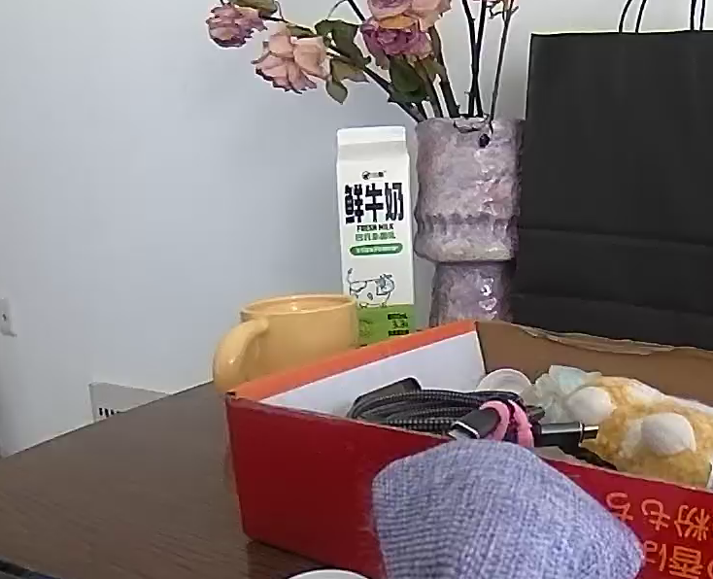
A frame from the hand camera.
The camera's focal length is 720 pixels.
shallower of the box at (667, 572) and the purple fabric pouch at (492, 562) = The purple fabric pouch
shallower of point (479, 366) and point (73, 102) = Point (479, 366)
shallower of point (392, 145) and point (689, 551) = Point (689, 551)
